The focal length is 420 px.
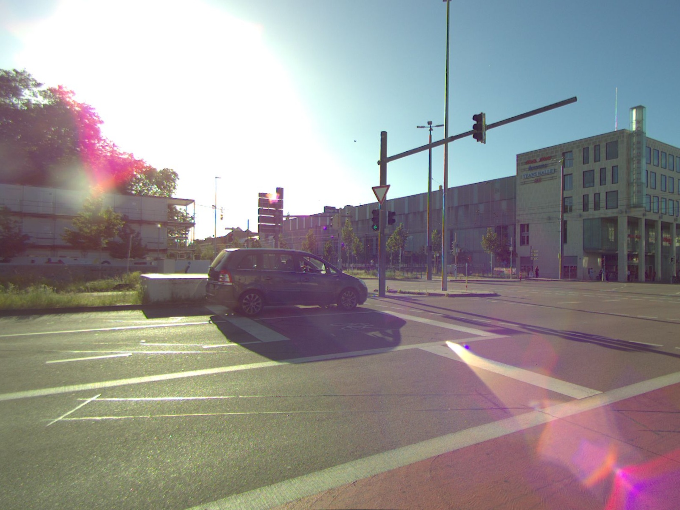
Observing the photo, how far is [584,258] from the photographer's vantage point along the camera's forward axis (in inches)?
2499

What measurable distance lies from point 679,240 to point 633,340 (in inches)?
3157

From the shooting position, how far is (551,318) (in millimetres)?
10107

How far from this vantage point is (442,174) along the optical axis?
64.3 ft

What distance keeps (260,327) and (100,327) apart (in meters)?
2.93

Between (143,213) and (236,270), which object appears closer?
(236,270)

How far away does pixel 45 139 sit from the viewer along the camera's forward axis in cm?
4987

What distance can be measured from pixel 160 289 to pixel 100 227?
1748cm

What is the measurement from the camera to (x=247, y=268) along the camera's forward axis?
10274 mm

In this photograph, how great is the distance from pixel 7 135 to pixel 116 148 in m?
17.7

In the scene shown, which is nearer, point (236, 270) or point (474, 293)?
point (236, 270)

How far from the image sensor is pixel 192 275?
9626 millimetres

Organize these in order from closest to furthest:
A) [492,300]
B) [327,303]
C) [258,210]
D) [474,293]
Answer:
[327,303] → [492,300] → [474,293] → [258,210]

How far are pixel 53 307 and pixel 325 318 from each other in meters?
6.75

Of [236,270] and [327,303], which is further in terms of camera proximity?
[327,303]

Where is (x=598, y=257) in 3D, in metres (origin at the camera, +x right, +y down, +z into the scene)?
(41.91, 0.43, 65.80)

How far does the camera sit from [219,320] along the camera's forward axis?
9.19 meters

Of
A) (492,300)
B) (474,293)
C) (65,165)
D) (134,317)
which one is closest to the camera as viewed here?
(134,317)

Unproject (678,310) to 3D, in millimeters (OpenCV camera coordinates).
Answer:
(10340, 1630, 12240)

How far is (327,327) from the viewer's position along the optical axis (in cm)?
831

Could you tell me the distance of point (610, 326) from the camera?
8996 mm

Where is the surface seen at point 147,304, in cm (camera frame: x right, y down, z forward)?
(-518, 128, 1159)

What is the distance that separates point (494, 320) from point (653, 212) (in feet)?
230
